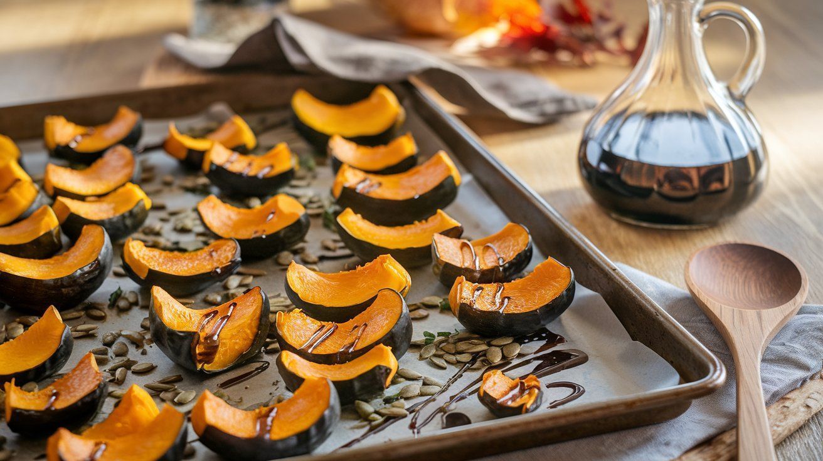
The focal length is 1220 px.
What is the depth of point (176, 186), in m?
0.988
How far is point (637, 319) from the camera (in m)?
0.714
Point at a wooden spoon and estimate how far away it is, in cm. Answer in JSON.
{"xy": [748, 321], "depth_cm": 72.9}
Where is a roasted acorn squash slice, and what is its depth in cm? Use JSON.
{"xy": [347, 332], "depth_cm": 72.0}
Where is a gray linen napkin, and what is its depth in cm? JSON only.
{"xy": [384, 66], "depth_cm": 110.7}
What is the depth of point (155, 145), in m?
1.055
